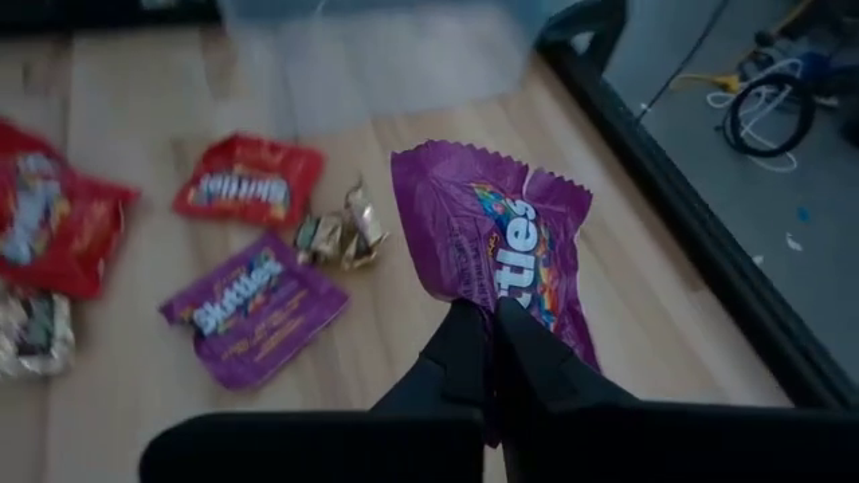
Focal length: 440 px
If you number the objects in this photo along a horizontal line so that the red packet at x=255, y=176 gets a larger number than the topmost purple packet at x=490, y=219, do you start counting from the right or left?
right
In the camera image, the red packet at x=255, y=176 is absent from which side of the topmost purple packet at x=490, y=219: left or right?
right
